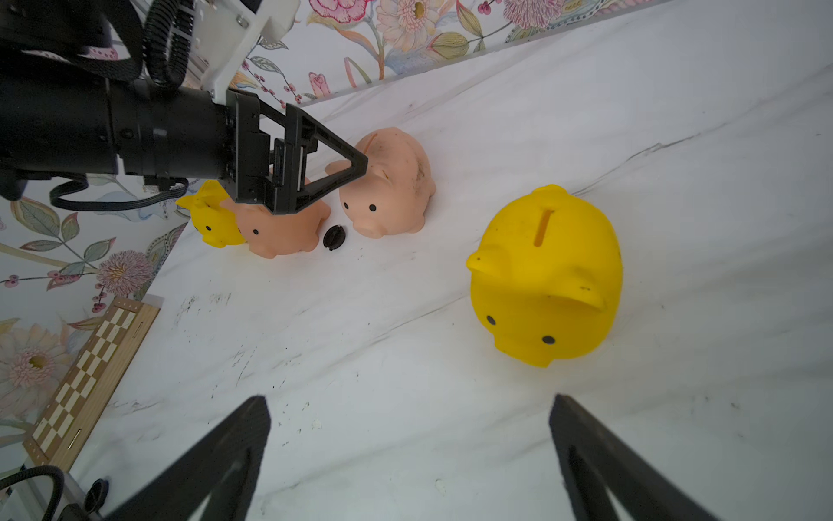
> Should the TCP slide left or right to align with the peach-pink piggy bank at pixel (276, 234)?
left
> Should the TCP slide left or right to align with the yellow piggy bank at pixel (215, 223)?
left
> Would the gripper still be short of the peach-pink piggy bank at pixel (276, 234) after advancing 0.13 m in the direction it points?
yes
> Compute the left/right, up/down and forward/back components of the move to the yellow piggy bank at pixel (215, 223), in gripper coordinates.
left 0.283 m / down 0.070 m / forward 0.332 m
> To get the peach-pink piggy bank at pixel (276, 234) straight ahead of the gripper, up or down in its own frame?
down
